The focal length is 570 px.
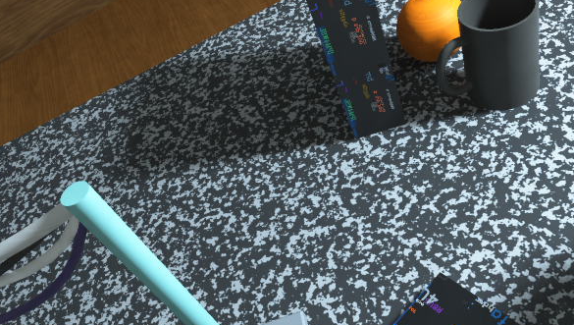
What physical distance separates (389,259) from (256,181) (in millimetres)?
195

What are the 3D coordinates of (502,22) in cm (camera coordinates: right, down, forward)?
(23.2, -15.1, 60.3)

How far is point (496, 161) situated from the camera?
55.9 cm

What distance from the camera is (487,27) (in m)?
0.609

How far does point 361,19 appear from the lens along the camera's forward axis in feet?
1.753

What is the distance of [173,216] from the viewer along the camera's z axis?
660 millimetres

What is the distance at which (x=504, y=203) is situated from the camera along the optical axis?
0.524 meters

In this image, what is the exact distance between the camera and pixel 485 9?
0.594 m

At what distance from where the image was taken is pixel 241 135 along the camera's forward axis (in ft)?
2.346

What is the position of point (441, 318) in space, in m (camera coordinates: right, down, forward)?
(0.126, 0.127, 0.455)

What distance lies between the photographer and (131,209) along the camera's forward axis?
2.269 ft

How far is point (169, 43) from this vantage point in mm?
2614

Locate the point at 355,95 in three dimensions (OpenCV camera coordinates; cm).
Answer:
(7.3, -7.0, 59.9)
